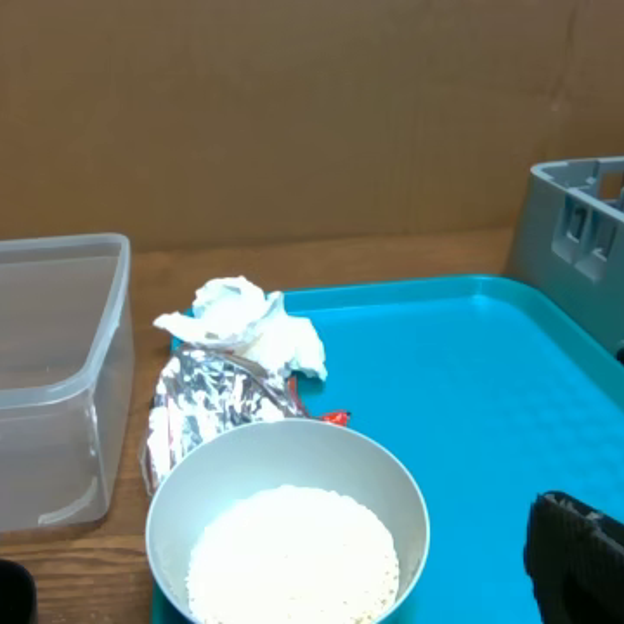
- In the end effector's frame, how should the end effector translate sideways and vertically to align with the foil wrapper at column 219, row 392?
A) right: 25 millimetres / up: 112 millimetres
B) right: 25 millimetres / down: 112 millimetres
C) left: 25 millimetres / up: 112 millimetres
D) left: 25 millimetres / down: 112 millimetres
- D)
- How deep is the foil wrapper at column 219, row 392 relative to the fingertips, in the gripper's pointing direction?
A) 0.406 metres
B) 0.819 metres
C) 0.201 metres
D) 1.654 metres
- C)
